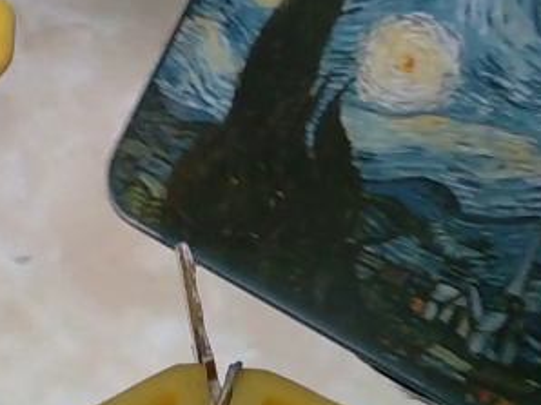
From the camera's point of view, is the point at 86,227 or the point at 231,273 farther away? -> The point at 86,227
What's the distance from my viewpoint to the point at 106,315? Roughly is fine. Spell it out. -> Two hundred fifty-nine millimetres
Camera-wise, the point at 60,189 or the point at 334,276, which is closer? -> The point at 334,276
How much distance separates the camera from the point at 449,304? Roughly is fine. Spell it out. -> One hundred forty-six millimetres
Where along the depth axis is the point at 371,151, counting from the camera? Roughly is fine. Spell it out. -> One hundred fifty-eight millimetres
How far apart are the point at 106,315 and the point at 231,273 in real space, point to point? Roughly is fine. Spell it out. -> One hundred ten millimetres
Distance between the point at 86,227 and the point at 334,276 please
Roughly is fine. Spell it out. -> One hundred forty-one millimetres
